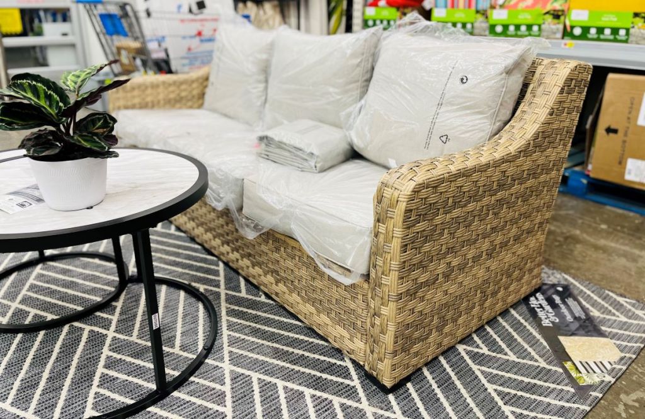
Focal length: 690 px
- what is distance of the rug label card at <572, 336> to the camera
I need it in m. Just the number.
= 1.99
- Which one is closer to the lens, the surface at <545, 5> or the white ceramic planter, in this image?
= white ceramic planter
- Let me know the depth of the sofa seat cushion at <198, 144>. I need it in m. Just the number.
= 2.40
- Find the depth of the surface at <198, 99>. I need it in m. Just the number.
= 3.05
